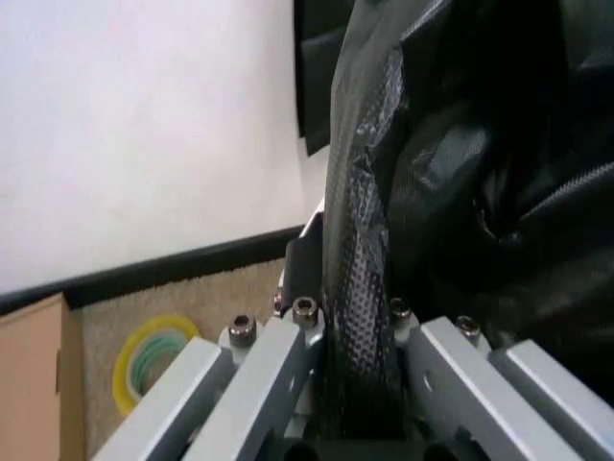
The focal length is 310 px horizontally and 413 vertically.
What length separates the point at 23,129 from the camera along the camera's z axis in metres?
0.375

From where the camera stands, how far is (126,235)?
0.500 m

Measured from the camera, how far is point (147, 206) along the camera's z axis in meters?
0.482

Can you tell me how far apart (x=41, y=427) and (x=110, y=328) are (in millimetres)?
141

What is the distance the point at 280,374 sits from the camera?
0.243ft

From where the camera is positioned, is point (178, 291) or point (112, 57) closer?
point (112, 57)

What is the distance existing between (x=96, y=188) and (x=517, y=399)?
0.514m

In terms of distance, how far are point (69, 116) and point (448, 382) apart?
0.466 meters

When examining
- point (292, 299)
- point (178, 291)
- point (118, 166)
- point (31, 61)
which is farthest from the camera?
point (178, 291)

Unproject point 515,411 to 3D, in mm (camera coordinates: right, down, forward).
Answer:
(43, 27, 63)

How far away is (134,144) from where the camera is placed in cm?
42.2

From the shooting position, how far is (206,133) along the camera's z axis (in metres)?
0.443

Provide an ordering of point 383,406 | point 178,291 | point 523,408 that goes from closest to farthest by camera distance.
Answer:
point 523,408
point 383,406
point 178,291

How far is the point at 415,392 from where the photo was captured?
0.295 feet

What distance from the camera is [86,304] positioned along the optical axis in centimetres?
52.9

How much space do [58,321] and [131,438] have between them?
1.699 feet

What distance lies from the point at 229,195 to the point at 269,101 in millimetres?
138

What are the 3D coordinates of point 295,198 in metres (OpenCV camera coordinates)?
(-0.015, -0.044, 0.552)

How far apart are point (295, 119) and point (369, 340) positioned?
40.6cm

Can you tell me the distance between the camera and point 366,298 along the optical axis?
0.089 metres

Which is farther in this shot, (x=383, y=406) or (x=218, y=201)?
(x=218, y=201)

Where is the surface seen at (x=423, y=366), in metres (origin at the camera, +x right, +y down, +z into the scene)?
(0.033, 0.028, 0.085)

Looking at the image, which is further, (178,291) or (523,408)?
(178,291)
